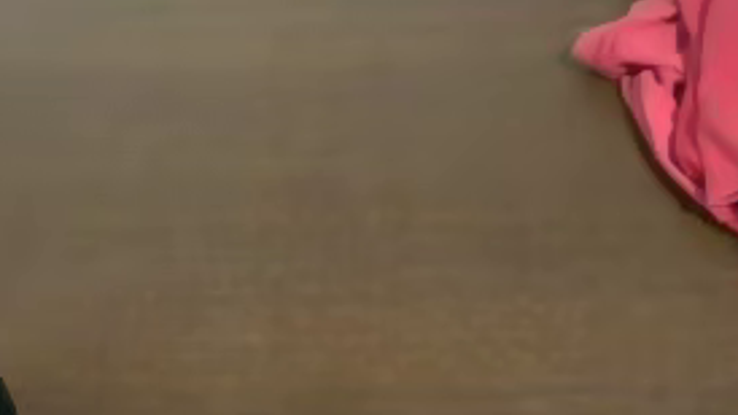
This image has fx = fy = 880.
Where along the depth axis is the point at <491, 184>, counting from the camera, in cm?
40.0 cm.
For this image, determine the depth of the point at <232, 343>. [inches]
12.9 in.
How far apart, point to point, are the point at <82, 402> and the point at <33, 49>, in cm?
27.1 cm.
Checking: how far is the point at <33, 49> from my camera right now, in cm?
50.7 cm.
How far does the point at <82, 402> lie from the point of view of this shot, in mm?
308 mm.
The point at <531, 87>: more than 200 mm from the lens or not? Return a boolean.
True
